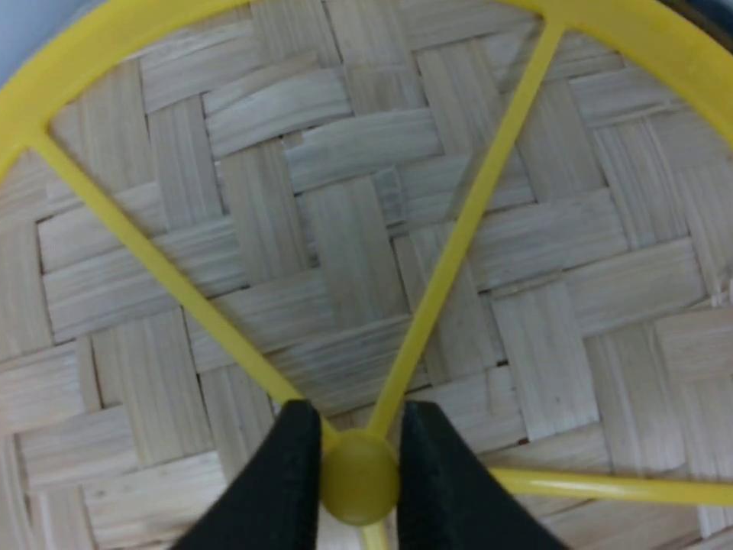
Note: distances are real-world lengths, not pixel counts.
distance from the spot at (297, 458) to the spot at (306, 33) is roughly 4.1 in
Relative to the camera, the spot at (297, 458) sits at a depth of 3.7 in.
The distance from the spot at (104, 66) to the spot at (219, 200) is 1.7 in.
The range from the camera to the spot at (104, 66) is 6.3 in.
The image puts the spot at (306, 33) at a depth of 6.2 in.
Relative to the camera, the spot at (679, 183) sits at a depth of 5.8 in.
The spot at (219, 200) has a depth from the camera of 6.0 in.
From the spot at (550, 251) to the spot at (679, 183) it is 1.2 in.
